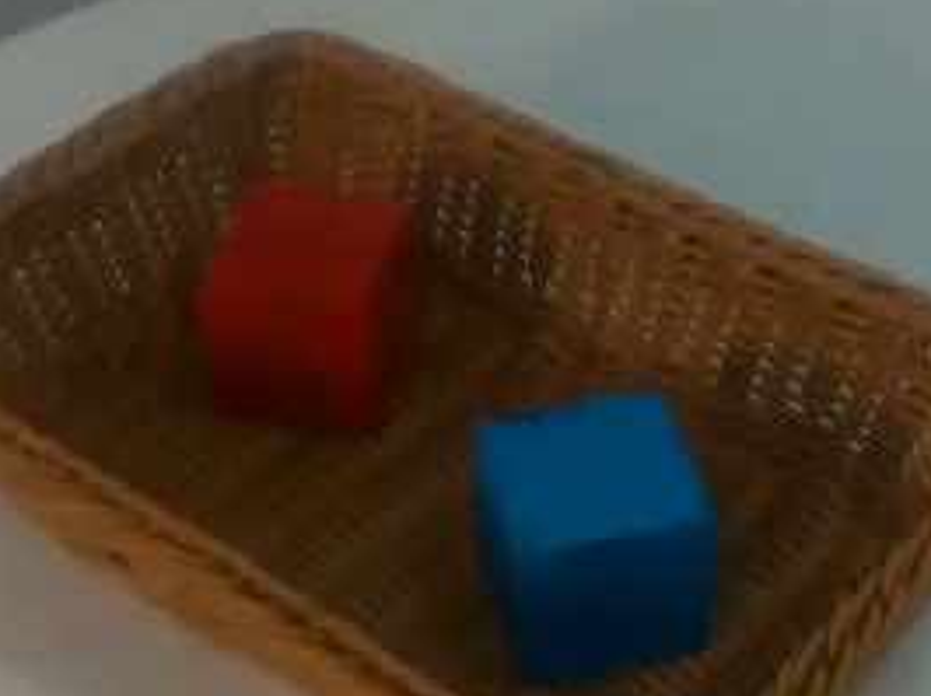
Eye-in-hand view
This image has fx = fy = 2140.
breadth of the blue cube at (600, 543) (centimeters): 6.0
the red cube at (313, 285) width (real) (centimeters): 6.1
Euclidean distance the woven basket at (873, 424) to the blue cube at (600, 543) (centimeters): 10.7
camera-to-woven basket distance (centimeters): 58.5
